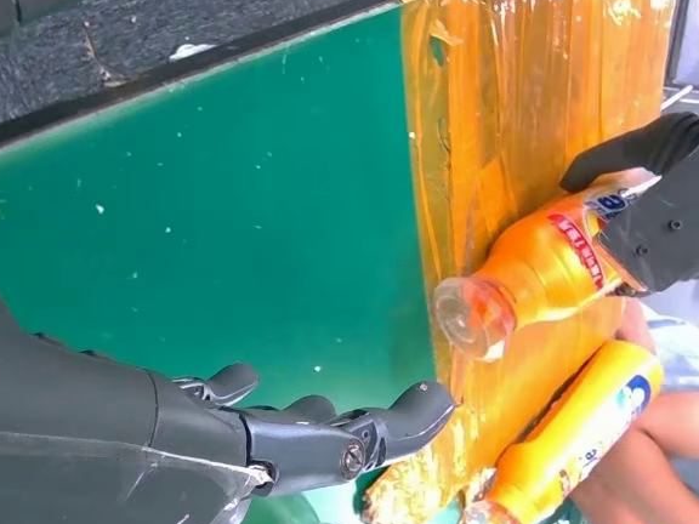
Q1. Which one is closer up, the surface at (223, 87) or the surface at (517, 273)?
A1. the surface at (223, 87)

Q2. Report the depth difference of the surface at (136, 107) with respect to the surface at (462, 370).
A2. approximately -24.2 centimeters

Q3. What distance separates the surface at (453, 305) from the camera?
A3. approximately 37.9 centimeters

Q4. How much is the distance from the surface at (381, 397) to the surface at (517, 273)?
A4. approximately 13.4 centimeters

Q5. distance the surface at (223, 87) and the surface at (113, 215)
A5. approximately 7.5 centimeters

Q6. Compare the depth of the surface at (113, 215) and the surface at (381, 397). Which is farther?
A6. the surface at (381, 397)

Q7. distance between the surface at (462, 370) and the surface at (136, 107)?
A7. approximately 34.2 centimeters

